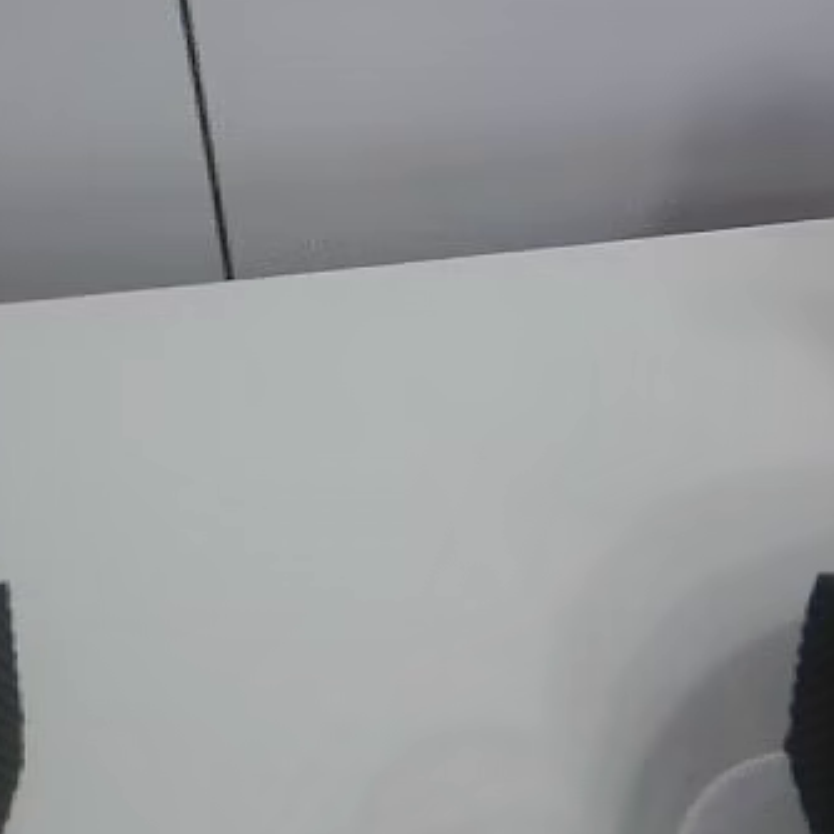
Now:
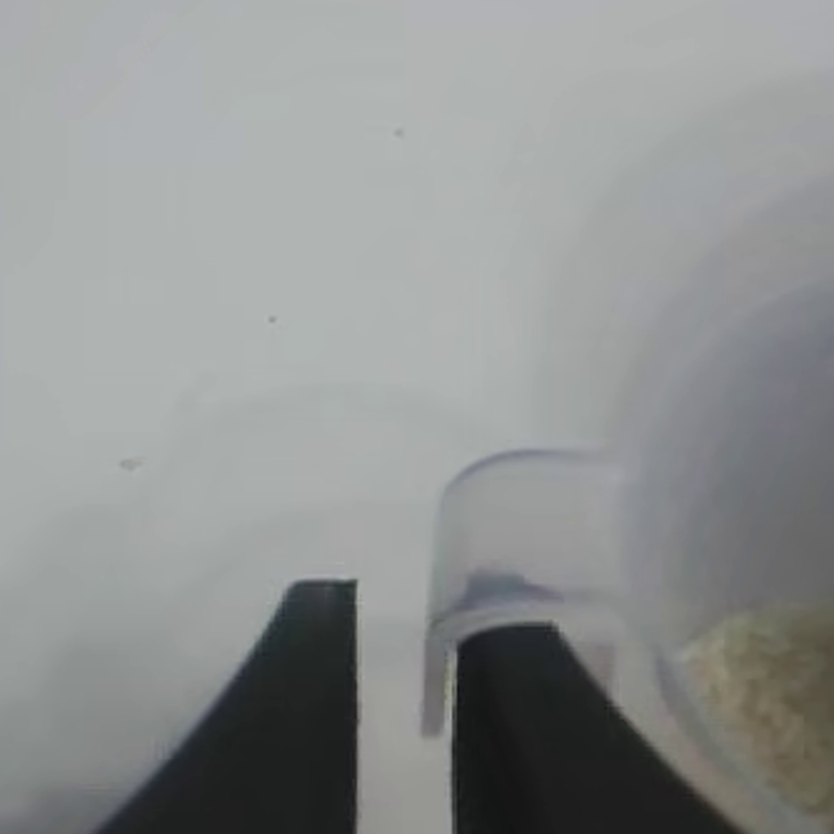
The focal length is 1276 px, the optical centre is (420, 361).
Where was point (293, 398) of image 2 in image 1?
[380, 764]
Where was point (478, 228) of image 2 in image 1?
[492, 635]
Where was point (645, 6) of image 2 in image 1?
[604, 449]
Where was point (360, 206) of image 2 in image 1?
[417, 616]
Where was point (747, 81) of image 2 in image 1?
[669, 516]
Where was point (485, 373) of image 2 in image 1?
[496, 747]
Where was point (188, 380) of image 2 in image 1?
[315, 750]
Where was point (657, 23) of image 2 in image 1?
[611, 465]
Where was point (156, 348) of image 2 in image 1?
[294, 726]
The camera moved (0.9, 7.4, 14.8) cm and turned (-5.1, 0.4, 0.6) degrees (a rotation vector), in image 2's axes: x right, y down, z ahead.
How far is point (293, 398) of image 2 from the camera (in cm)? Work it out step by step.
In image 1: (380, 764)
Lens distortion: small
Corrected for the turn = (380, 764) rotated by (5.1, -0.4, -0.6) degrees = (376, 643)
Parallax in y = 643 − 398 = 245 px
Pixels from centre = 643 − 361 = 282 px
Depth = (focal length × move down − pixels from centre × move ahead) ÷ parallax = (1276 × 7.4 − 282 × 14.8) ÷ 245 = (9442.4 − 4173.6) ÷ 245 = 5268.8 ÷ 245 = 21.5 cm
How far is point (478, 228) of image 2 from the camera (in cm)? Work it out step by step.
In image 1: (492, 635)
Lens distortion: small
Corrected for the turn = (492, 635) rotated by (5.1, -0.4, -0.6) degrees = (484, 517)
Parallax in y = 517 − 228 = 289 px
Pixels from centre = 517 − 361 = 156 px
Depth = (focal length × move down − pixels from centre × move ahead) ÷ parallax = (1276 × 7.4 − 156 × 14.8) ÷ 289 = (9442.4 − 2308.8) ÷ 289 = 7133.6 ÷ 289 = 24.7 cm
